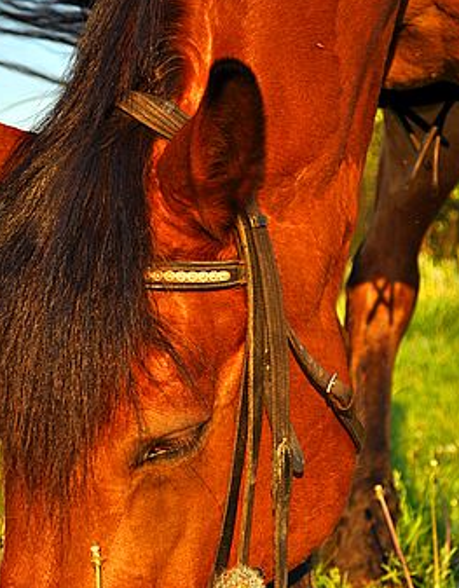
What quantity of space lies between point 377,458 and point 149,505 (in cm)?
286

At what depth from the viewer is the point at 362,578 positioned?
15.5 feet

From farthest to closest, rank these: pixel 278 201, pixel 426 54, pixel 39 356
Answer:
1. pixel 426 54
2. pixel 278 201
3. pixel 39 356

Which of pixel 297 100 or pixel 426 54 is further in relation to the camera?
pixel 426 54

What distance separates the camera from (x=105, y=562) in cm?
224

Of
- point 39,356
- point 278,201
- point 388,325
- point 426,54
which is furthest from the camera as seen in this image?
point 388,325

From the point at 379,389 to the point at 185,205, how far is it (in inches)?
113

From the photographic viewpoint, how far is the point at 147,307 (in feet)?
7.61

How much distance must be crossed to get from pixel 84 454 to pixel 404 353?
904 cm

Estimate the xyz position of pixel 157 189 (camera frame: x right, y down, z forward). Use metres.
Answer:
(-0.14, -0.20, 2.43)

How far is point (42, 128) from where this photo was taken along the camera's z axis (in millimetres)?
2627

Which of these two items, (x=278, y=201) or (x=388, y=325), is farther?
(x=388, y=325)

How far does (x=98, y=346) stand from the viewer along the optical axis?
2232mm

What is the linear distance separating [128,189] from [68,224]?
141 millimetres

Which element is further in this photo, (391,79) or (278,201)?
(391,79)

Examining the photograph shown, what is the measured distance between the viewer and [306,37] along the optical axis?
275 centimetres

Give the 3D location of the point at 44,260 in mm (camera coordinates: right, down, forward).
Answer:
(-337, -60, 2284)

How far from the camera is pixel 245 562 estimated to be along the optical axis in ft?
8.17

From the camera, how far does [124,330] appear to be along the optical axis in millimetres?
2262

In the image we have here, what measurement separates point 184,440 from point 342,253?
709 mm

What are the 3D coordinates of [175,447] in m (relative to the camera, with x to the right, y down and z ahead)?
(-0.10, 0.29, 2.36)

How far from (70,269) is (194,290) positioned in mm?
279

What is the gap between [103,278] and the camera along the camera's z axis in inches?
89.3
